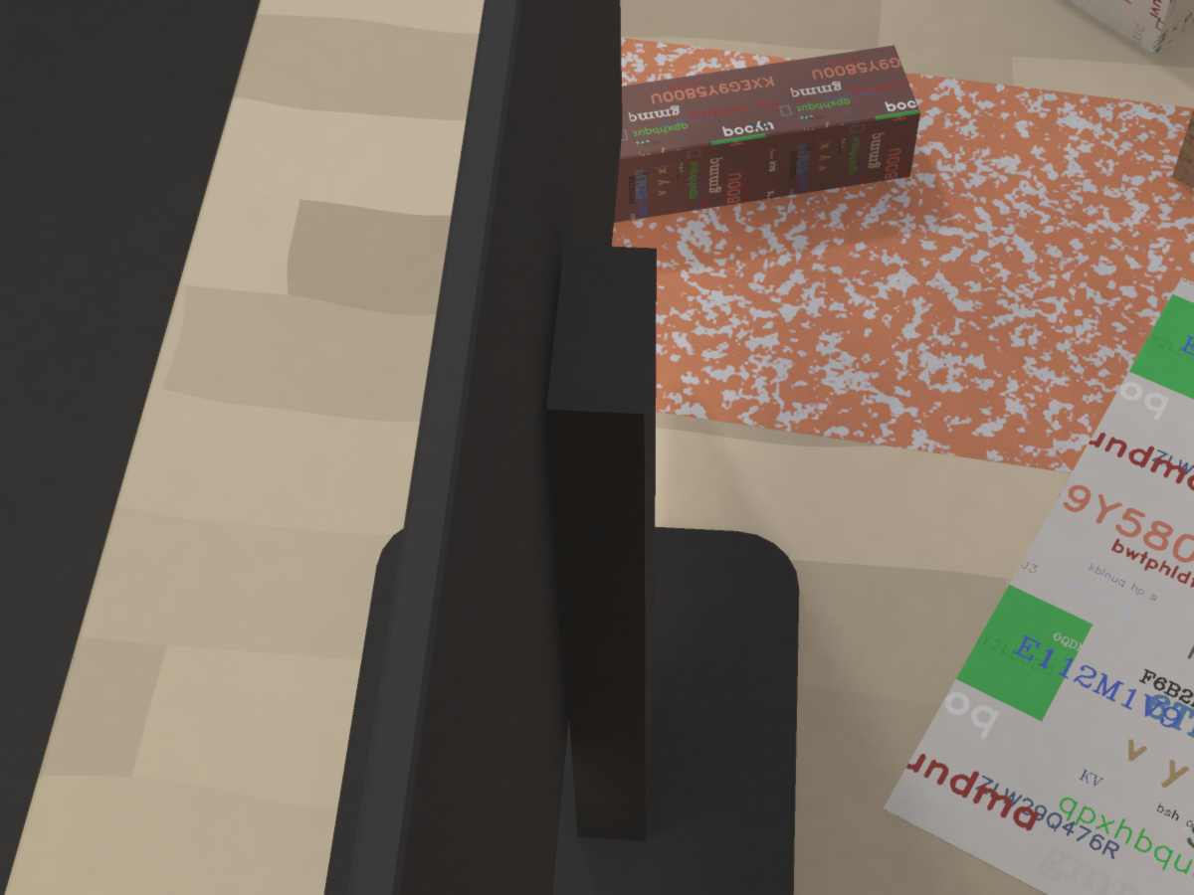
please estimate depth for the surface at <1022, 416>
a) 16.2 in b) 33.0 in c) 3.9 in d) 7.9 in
b
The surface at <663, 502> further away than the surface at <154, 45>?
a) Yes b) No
b
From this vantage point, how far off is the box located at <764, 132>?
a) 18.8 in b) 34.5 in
b
